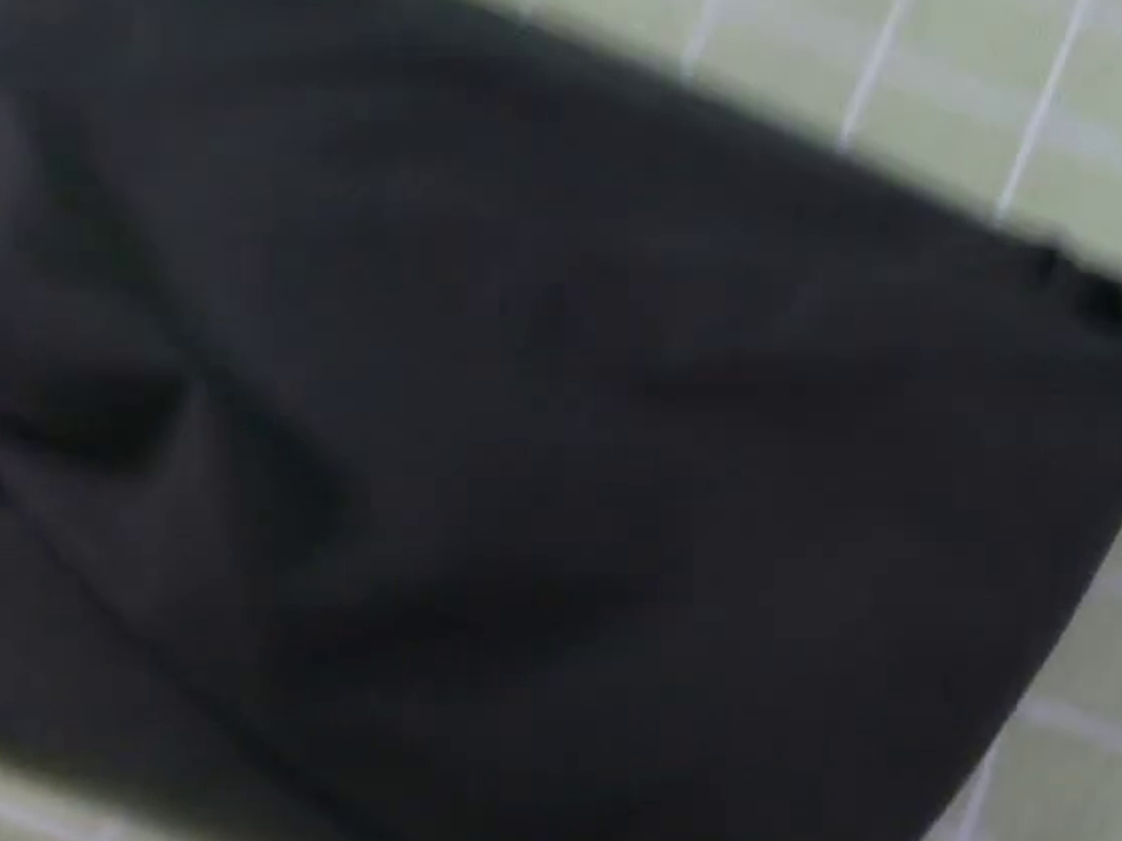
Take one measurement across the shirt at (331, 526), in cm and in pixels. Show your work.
Physical span ≈ 24.3 cm
Edges: (202, 840), (539, 25)
Apparent span = √((539 − 202)² + (840 − 25)²) = 882 px
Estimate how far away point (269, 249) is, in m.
0.457
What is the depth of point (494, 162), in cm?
49.8
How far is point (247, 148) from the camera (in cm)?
46.9
